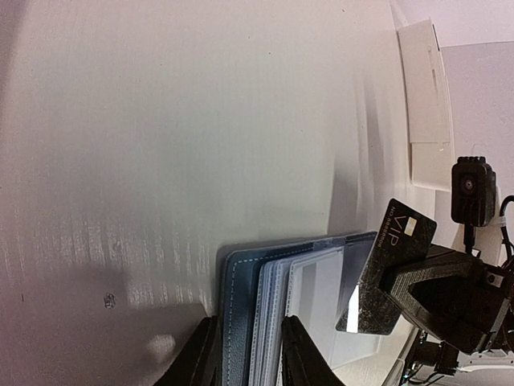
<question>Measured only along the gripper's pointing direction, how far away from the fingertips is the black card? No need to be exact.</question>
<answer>62 millimeters</answer>
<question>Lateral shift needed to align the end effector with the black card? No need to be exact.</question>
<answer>Right by 97 millimeters</answer>
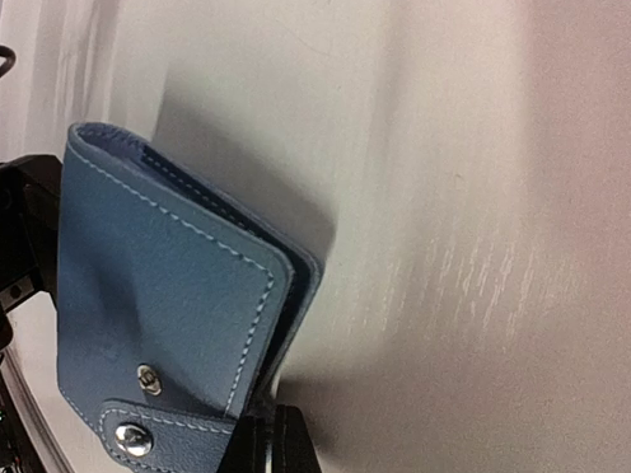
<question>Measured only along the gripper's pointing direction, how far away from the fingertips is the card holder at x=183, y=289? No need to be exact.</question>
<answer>14 millimeters</answer>
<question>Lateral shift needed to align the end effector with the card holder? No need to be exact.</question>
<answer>Left by 16 millimeters</answer>
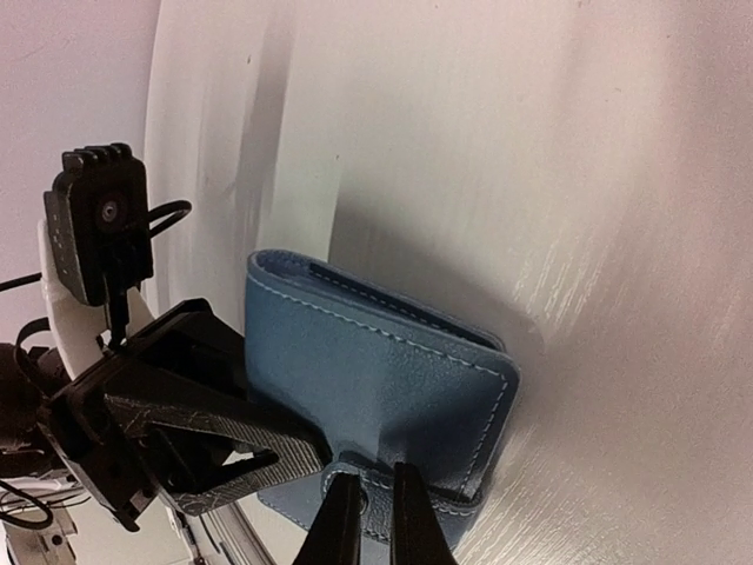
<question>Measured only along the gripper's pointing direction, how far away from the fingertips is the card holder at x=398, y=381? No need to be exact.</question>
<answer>11 millimeters</answer>
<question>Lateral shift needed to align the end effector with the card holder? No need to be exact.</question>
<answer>Right by 8 millimeters</answer>
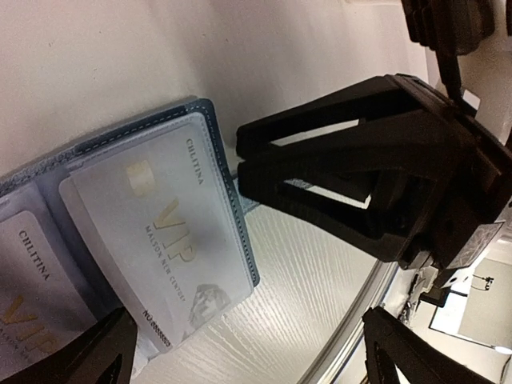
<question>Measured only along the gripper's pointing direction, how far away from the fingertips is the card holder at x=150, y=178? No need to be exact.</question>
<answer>24 millimeters</answer>
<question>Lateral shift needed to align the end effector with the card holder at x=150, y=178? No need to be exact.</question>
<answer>Left by 35 millimeters</answer>
